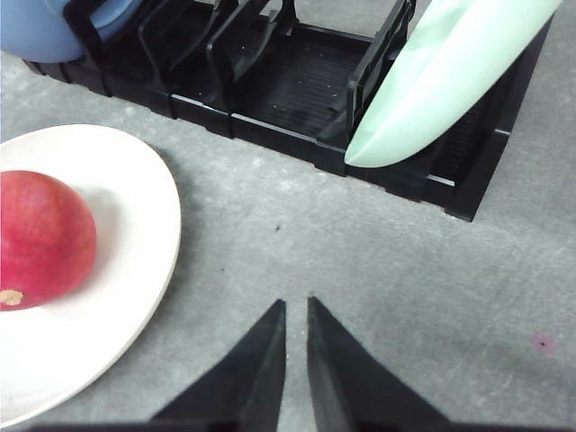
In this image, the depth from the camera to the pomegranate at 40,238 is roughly 21.6 centimetres.
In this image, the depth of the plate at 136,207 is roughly 28.3 centimetres.
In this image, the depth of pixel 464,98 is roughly 14.6 centimetres.
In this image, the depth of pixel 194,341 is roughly 23.5 centimetres.
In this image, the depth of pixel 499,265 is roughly 23.2 centimetres.
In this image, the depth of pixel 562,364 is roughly 20.4 centimetres.
